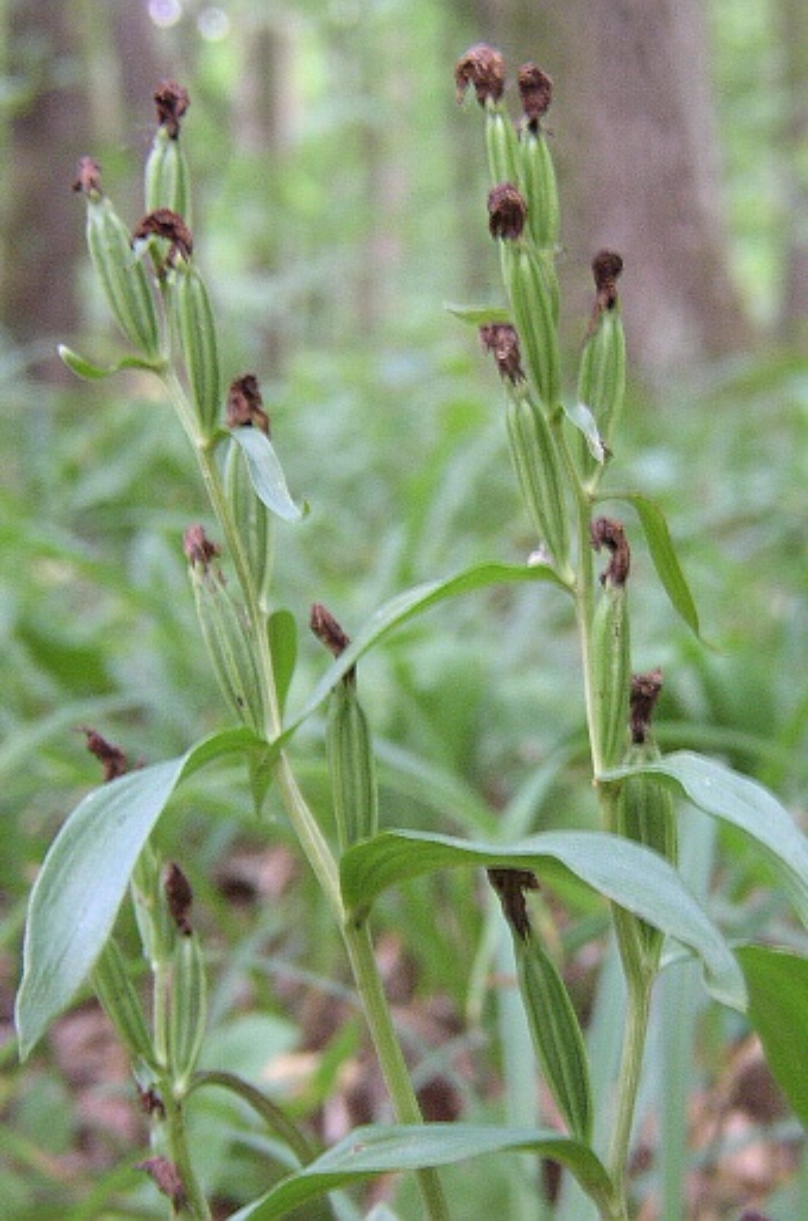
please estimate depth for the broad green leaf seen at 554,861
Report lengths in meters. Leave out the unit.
0.201
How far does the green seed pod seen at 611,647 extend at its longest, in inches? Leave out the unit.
1.1
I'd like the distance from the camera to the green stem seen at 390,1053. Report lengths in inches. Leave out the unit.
8.7
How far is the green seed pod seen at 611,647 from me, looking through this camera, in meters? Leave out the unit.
0.220
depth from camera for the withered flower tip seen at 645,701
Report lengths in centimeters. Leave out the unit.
22.2
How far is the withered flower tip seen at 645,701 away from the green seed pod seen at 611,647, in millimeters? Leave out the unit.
7
